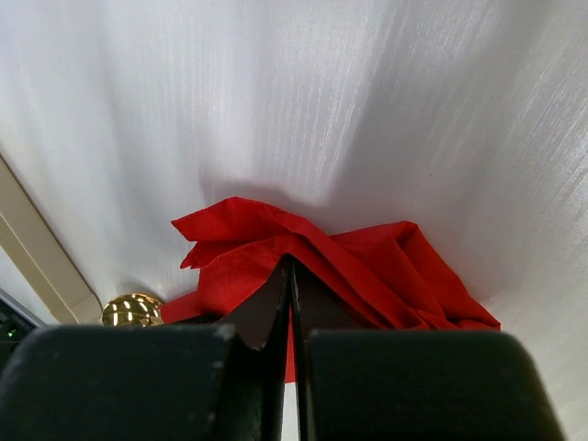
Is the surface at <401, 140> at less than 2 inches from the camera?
Nope
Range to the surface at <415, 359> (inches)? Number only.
1.3
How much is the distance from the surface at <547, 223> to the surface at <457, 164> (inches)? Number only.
1.1
